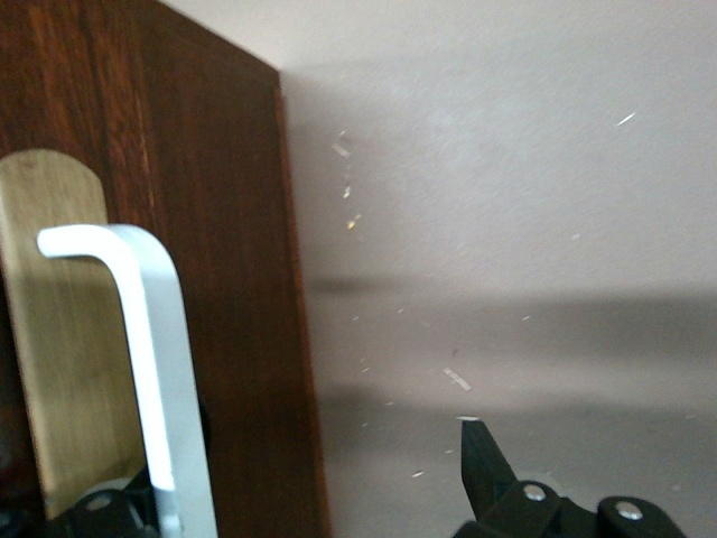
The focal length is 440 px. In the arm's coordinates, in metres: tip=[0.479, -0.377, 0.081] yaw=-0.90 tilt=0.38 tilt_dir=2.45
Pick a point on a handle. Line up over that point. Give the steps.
Handle: at (150, 359)
Where the gripper would land: (401, 357)
Error right in the picture ≈ -0.021 m
Error up in the picture ≈ 0.050 m
Picture right, in the arm's axes = (cos(yaw), sin(yaw)) = (cos(-0.90), sin(-0.90)) = (0.622, -0.783)
Picture up, in the arm's axes = (-sin(yaw), cos(yaw)) = (0.783, 0.622)
Move = error right × picture right + error up × picture up = -0.021 × (0.622, -0.783) + 0.050 × (0.783, 0.622) = (0.026, 0.048) m
New position = tip + move = (0.479, -0.377) + (0.026, 0.048) = (0.505, -0.329) m
Distance to move = √(0.026² + 0.048²) = 0.055 m
Lined up before the move (within 0.02 m)? 0.055 ≥ 0.02, so no
